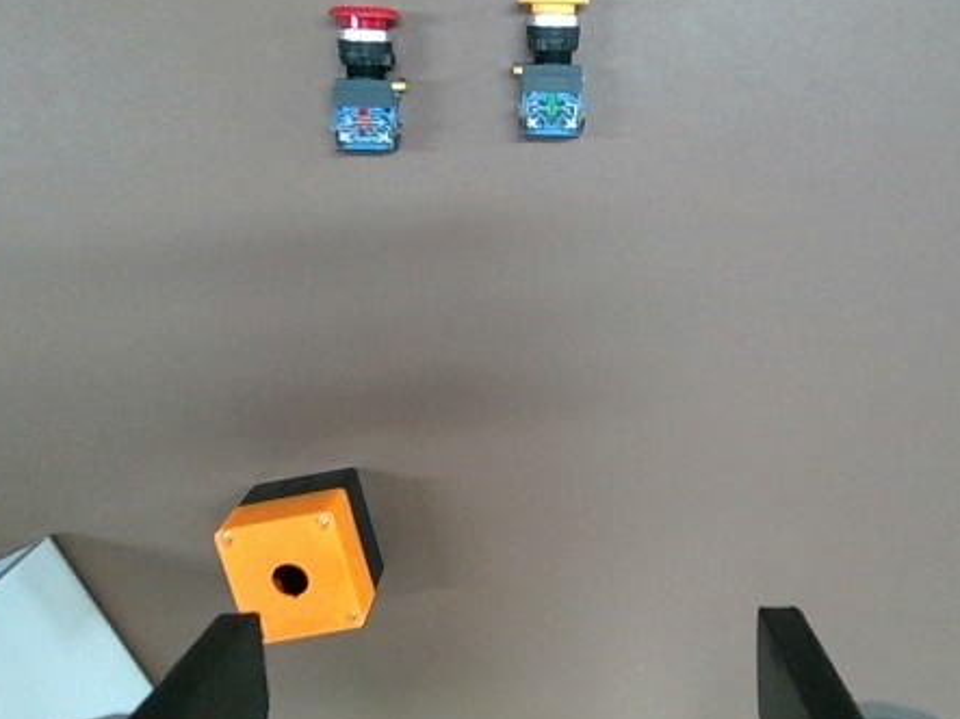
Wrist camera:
### In the image from the wrist camera, what shift lines the gripper up on the red cap?
(A) 3 inches right, then 7 inches down (B) 3 inches right, then 7 inches up (C) 3 inches left, then 7 inches up (D) 3 inches left, then 7 inches down
C

### Along the gripper's forward direction, how far do the fingertips have left to the red cap?
(A) 17 inches (B) 12 inches
B

